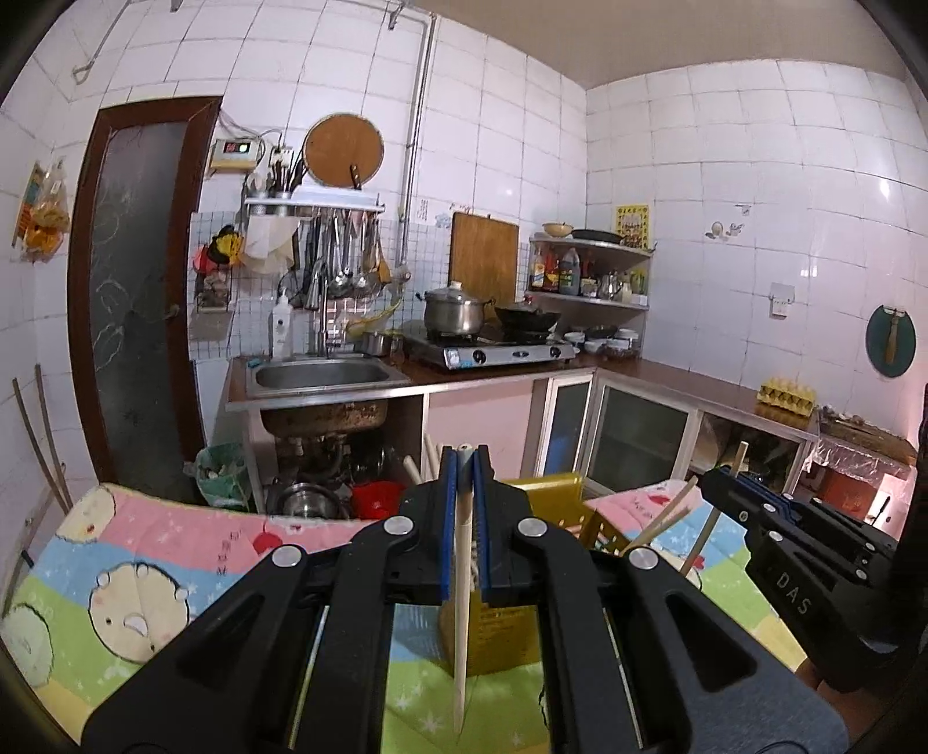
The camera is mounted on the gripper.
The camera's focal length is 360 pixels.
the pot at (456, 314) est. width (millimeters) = 228
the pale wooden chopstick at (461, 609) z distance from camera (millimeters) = 132
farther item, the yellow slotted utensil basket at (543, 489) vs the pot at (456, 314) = pot
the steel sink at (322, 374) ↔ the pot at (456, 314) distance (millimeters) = 547
